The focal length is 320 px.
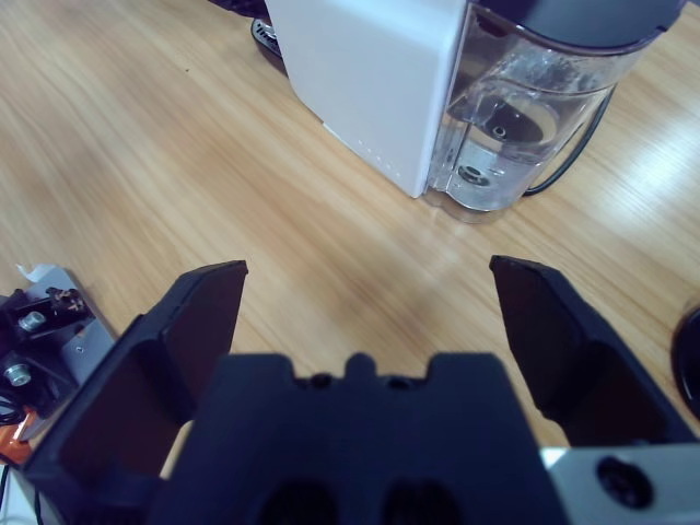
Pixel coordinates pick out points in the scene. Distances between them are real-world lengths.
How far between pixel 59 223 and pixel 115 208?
0.058 metres

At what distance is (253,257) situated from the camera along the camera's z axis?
11.38 inches

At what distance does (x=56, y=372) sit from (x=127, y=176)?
18.9 cm

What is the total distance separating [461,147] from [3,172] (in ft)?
1.534

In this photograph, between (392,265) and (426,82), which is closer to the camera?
(426,82)

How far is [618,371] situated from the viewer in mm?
69

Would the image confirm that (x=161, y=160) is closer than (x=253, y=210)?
No

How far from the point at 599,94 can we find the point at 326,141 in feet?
0.740

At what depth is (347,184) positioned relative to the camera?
30.4 cm

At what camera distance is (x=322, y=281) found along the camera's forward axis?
279mm

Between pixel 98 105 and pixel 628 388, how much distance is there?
49.2 cm

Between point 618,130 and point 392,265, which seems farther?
point 618,130

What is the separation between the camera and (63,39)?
1.271 feet

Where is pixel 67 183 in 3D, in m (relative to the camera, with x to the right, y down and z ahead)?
(-0.296, -0.096, 0.324)

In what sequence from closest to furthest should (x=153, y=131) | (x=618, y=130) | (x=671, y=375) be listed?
(x=671, y=375), (x=618, y=130), (x=153, y=131)

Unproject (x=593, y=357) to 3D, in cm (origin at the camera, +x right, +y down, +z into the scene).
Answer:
(5.3, 1.8, 7.4)

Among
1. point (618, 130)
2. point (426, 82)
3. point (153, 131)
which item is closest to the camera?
point (426, 82)

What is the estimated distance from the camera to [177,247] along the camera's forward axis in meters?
0.296

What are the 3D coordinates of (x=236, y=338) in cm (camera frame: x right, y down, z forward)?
(-10.1, 5.0, 27.0)

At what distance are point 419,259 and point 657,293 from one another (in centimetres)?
19.3

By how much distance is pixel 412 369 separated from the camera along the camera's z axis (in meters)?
0.255

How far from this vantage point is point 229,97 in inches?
13.41

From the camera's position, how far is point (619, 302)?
0.850ft
